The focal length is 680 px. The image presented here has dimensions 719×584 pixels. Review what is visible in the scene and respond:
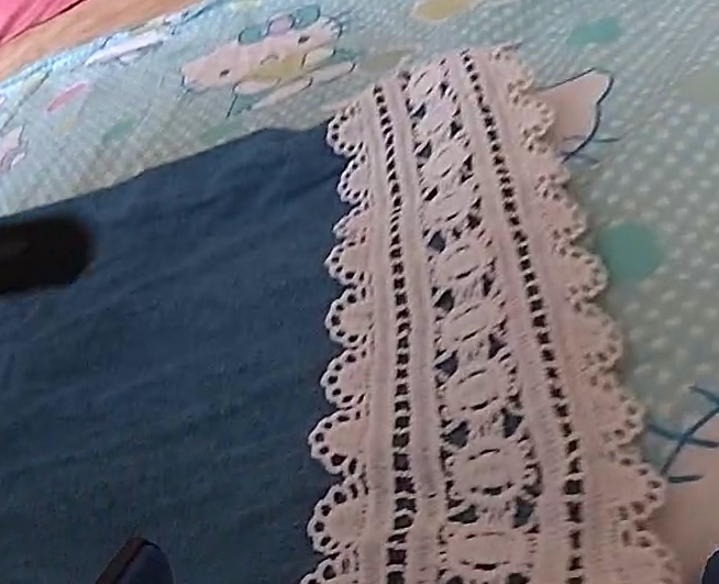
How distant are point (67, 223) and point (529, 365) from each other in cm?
11.6

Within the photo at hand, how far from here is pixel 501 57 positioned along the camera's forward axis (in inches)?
8.09

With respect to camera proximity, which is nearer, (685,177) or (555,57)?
(685,177)

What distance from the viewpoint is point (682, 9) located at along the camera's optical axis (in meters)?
0.234

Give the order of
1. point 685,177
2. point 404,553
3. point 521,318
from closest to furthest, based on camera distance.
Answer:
point 404,553 < point 521,318 < point 685,177

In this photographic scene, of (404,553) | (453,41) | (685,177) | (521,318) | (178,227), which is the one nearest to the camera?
(404,553)

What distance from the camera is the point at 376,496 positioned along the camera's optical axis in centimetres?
13.2

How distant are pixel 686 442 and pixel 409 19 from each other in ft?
0.865

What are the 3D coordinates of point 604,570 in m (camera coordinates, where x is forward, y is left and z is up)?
(0.104, -0.042, -0.048)

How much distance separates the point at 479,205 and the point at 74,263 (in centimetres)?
10.6

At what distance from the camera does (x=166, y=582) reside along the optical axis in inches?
4.24

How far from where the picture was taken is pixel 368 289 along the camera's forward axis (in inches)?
6.91

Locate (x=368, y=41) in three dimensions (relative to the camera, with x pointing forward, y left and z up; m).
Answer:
(0.318, -0.002, 0.124)

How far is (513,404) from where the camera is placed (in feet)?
0.443

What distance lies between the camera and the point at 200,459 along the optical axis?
0.528 ft

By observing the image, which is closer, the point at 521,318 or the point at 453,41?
the point at 521,318

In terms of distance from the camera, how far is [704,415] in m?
0.122

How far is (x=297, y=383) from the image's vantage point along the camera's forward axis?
6.47 inches

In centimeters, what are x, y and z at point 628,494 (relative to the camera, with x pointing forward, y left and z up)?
(11.5, -5.0, -3.7)

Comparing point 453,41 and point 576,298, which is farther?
point 453,41

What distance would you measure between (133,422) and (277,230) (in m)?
0.073

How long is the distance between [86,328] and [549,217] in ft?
0.503

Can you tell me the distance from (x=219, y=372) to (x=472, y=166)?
0.293ft
